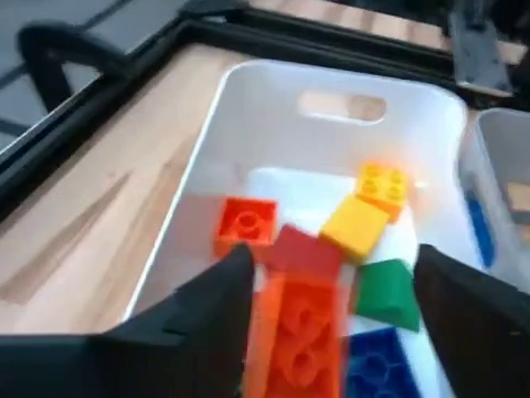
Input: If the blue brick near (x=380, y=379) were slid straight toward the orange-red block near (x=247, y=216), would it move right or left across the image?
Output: left
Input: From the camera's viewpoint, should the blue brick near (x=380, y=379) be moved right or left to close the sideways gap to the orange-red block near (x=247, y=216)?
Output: left
